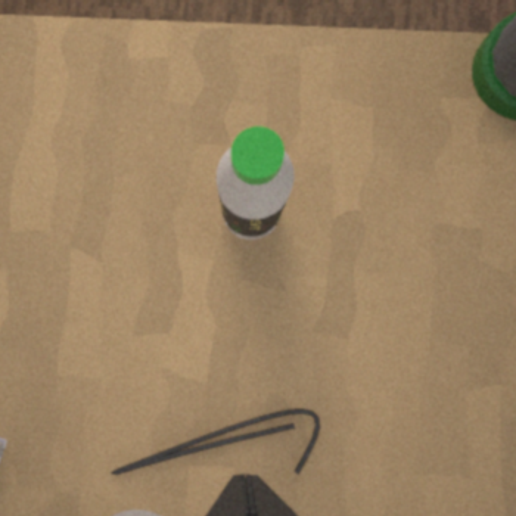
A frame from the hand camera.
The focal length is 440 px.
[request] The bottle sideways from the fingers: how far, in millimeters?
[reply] 12 millimetres right
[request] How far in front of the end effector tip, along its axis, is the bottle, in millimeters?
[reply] Roughly 121 millimetres
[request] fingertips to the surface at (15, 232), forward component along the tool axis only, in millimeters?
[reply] Roughly 253 millimetres
